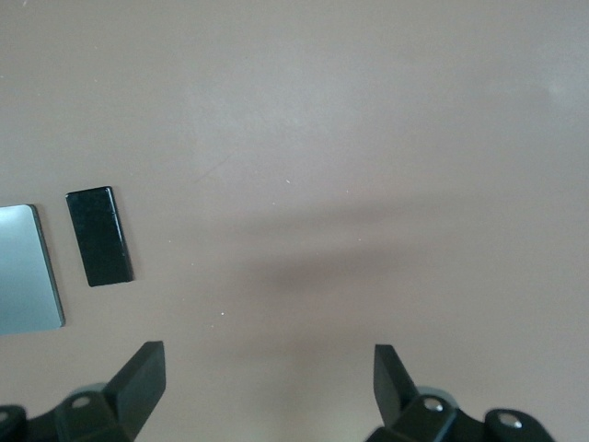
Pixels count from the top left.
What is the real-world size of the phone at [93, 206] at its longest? 15.5 centimetres
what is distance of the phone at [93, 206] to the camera 56.4 centimetres
